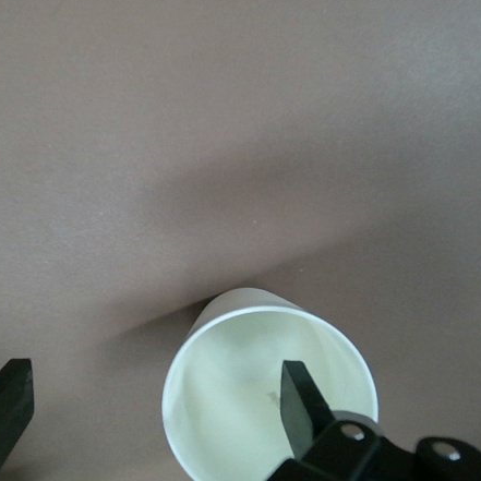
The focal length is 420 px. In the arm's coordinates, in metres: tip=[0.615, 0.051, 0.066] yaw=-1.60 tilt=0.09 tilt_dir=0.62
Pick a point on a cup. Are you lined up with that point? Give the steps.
Cup: at (221, 421)
Going straight down, the gripper lands at: (172, 334)
Offset right in the picture ≈ 0.026 m
Offset up in the picture ≈ -0.030 m
Picture right, in the arm's axes = (cos(yaw), sin(yaw)) = (cos(-1.60), sin(-1.60)) = (-0.029, -1.000)
Picture up, in the arm's axes = (-sin(yaw), cos(yaw)) = (1.000, -0.029)
Move = offset right * picture right + offset up * picture up = 0.026 * (-0.029, -1.000) + (-0.030) * (1.000, -0.029) = (-0.031, -0.025) m
Goal = tip + move = (0.615, 0.051) + (-0.031, -0.025) = (0.584, 0.026) m
Distance to move = sqrt((-0.031)^2 + (-0.025)^2) = 0.040 m
Lined up (within 0.02 m)? 0.040 >= 0.02, so no
